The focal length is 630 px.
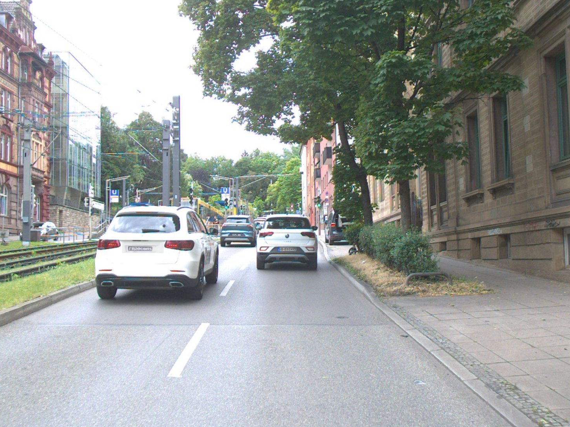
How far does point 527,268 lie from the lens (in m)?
13.9

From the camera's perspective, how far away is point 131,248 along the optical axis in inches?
400

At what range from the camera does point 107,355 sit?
6966mm

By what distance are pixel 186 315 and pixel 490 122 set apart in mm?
10221

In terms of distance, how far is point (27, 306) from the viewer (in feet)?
31.3

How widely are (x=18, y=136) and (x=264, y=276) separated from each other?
4809 centimetres

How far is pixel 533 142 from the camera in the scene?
1359cm

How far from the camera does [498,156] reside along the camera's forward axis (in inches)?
633

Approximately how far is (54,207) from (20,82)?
49.7 feet

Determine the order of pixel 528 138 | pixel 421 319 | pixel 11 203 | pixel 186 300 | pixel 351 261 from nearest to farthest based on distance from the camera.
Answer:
1. pixel 421 319
2. pixel 186 300
3. pixel 528 138
4. pixel 351 261
5. pixel 11 203

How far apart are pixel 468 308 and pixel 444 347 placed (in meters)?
2.71

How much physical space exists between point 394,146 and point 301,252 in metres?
5.79

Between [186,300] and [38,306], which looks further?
[186,300]

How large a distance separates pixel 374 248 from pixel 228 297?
6011mm

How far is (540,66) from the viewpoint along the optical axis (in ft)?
43.0

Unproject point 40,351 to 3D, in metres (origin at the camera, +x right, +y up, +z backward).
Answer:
(-2.78, -1.50, -7.18)

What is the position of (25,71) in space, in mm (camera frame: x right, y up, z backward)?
(-24281, 12704, -59037)

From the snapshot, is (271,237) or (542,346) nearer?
(542,346)

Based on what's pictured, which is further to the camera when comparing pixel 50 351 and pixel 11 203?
pixel 11 203

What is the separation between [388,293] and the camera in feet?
37.9

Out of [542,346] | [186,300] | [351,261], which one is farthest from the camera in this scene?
[351,261]

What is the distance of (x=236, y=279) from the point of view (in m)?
15.2

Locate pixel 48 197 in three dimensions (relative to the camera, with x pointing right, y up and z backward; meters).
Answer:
(-24.11, 1.56, -64.30)
